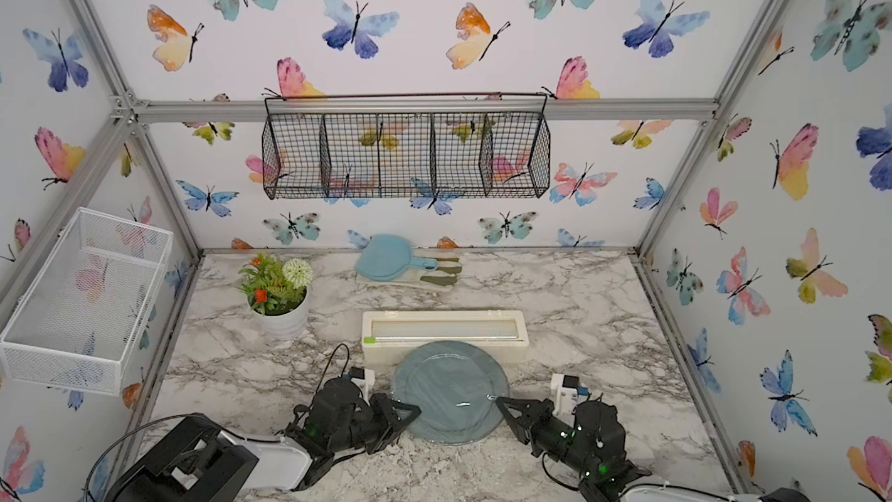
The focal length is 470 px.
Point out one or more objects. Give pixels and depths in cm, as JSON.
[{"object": "white pot with plant", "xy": [276, 293], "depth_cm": 94.9}]
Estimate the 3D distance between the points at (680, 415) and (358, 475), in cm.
65.2
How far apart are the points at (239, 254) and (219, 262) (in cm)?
5.9
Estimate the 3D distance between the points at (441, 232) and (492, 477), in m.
0.622
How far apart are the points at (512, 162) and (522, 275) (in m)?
0.294
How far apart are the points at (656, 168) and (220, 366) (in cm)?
106.4
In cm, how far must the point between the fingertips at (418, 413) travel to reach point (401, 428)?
7.7
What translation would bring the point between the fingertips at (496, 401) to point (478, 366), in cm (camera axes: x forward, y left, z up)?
5.6, 2.2, 5.6
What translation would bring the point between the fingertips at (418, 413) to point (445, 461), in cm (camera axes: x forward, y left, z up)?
1.9, -5.3, -9.5
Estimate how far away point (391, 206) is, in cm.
117.5
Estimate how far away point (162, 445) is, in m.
0.487
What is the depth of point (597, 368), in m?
1.016
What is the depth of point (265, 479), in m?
0.571
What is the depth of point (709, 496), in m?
0.533
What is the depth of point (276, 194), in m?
0.973
